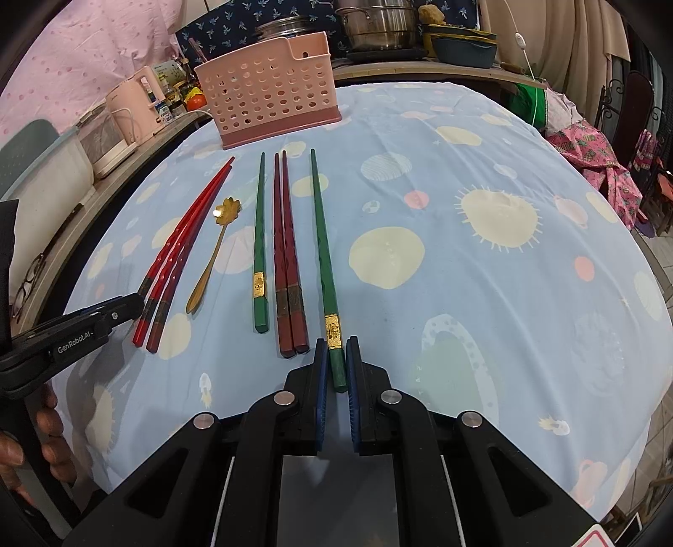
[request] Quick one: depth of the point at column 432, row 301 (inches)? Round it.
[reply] 5 in
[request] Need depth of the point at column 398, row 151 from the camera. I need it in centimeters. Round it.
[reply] 23 cm
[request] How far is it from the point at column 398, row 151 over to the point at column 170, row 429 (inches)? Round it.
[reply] 11 in
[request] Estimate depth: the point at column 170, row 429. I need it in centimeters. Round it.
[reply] 11 cm
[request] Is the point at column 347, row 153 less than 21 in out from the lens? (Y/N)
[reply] Y
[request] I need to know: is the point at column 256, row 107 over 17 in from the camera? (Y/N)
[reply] N
